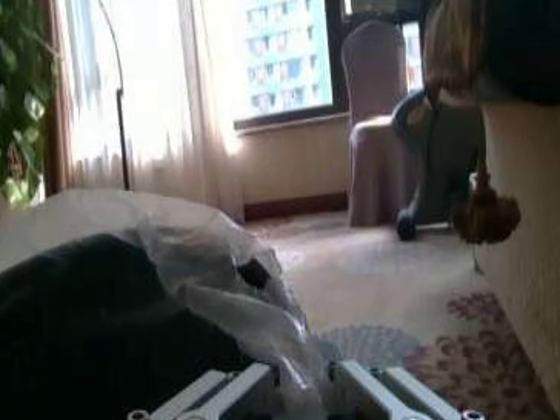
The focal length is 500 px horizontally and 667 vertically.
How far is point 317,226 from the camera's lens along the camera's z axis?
2.92 meters

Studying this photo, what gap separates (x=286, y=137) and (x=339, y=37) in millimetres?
620

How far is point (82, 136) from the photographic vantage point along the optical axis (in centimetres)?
361.0

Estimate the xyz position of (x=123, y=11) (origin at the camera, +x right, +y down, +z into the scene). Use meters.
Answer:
(-1.104, -1.050, 3.464)

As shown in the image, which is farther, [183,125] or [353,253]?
[183,125]

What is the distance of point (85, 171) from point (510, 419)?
3.25 meters

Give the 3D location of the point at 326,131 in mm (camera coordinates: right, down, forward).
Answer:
(306, -390, 3323)

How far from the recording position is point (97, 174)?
3536 millimetres

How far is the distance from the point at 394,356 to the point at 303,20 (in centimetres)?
250.9

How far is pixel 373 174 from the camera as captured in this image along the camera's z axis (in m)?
2.74

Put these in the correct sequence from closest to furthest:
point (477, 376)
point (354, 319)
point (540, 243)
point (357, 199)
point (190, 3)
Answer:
point (540, 243) → point (477, 376) → point (354, 319) → point (357, 199) → point (190, 3)

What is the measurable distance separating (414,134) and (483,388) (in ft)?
4.76

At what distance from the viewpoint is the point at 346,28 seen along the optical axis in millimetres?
3371

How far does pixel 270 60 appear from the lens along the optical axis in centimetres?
350.1

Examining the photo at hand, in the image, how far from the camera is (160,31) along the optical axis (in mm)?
3414

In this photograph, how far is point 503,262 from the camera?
1167 millimetres

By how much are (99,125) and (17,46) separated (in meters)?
0.73

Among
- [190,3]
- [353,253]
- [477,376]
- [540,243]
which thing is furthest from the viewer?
[190,3]

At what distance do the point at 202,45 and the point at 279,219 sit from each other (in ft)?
3.35

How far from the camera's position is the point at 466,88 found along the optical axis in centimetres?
74.3

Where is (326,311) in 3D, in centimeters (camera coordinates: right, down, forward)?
(14.7, 24.2, 161.1)

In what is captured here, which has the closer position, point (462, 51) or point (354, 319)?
point (462, 51)
